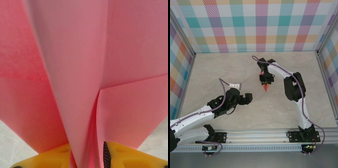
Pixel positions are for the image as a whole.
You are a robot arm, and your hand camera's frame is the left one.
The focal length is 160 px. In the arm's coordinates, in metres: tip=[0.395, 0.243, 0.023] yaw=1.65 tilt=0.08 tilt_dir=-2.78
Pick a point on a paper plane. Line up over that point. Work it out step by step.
Paper plane: pixel (84, 54)
Going straight down, the gripper lands at: (92, 149)
Offset right in the image ≈ -0.003 m
Offset up in the image ≈ 0.055 m
Image right, in the arm's axes = (cos(yaw), sin(yaw)) = (cos(1.65), sin(1.65)) = (-0.079, 0.997)
Image up, in the arm's axes = (-sin(yaw), cos(yaw)) = (-0.997, -0.079)
Move = offset right · image right + offset up · image up = -0.003 · (-0.079, 0.997) + 0.055 · (-0.997, -0.079) = (-0.055, -0.007) m
Goal = tip + move = (0.395, 0.243) + (-0.055, -0.007) = (0.340, 0.236) m
Length of the move = √((-0.055)² + (-0.007)²) = 0.055 m
Lined up already (within 0.02 m)? 0.055 ≥ 0.02, so no
